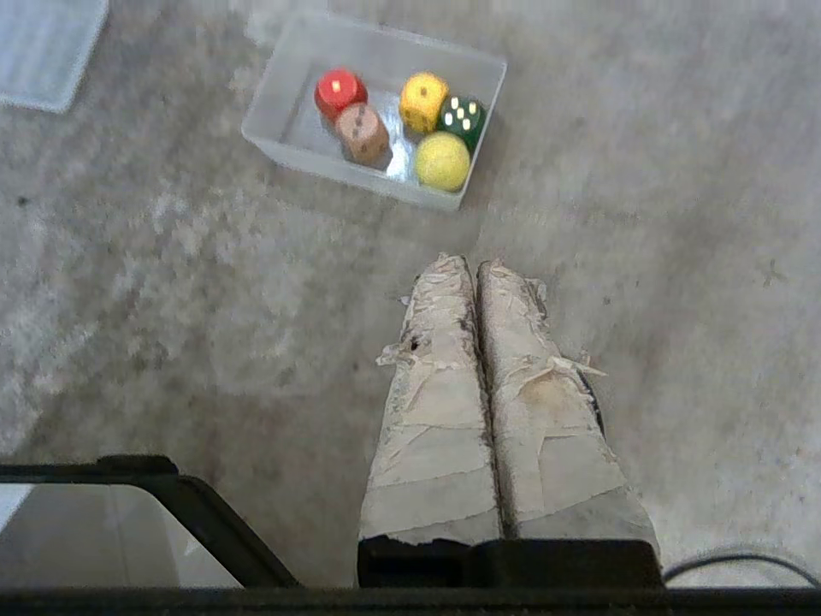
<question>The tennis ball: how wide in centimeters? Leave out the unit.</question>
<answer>6.1</answer>
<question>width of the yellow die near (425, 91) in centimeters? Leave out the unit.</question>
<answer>4.8</answer>
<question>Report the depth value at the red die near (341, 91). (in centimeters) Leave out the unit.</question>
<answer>64.4</answer>
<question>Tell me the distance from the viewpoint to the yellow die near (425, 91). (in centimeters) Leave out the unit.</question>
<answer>63.7</answer>
